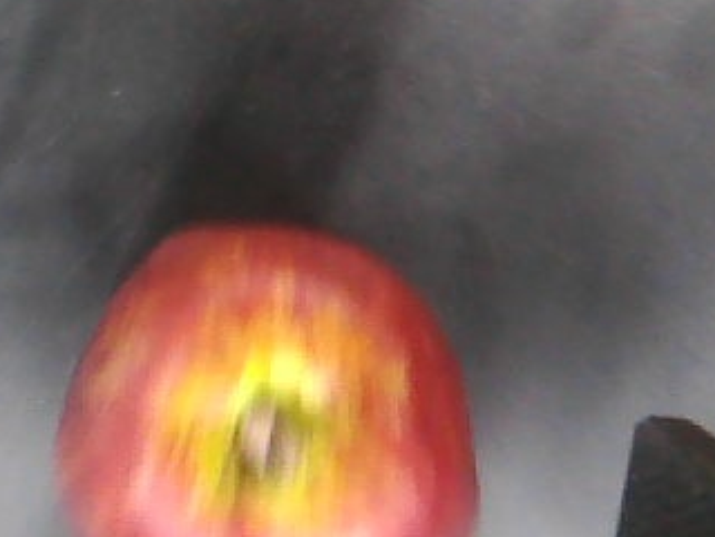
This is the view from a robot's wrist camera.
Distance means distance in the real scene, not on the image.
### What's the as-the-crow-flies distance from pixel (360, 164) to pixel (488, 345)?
Roughly 4.6 cm.

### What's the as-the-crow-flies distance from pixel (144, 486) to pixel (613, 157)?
Roughly 12.6 cm.

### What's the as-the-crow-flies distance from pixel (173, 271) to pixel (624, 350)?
Roughly 10.1 cm.

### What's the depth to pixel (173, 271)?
Roughly 17.9 cm.

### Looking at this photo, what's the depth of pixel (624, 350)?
Roughly 23.2 cm.

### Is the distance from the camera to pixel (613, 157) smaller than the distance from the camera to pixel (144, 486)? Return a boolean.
False

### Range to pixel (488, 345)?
Roughly 23.0 cm.

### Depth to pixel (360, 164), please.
Roughly 23.2 cm.

